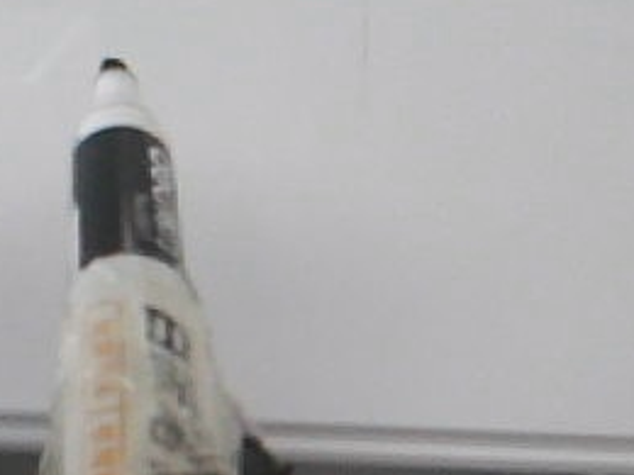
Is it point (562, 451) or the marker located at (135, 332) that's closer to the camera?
The marker located at (135, 332)

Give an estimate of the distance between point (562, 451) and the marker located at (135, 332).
12.8 in

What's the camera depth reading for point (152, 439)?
4.3 in

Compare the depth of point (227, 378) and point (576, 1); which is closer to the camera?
Point (576, 1)

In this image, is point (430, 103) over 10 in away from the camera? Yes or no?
Yes

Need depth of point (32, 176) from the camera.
13.4 in

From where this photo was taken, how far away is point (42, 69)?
12.5 in

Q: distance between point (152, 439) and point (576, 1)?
9.2 in

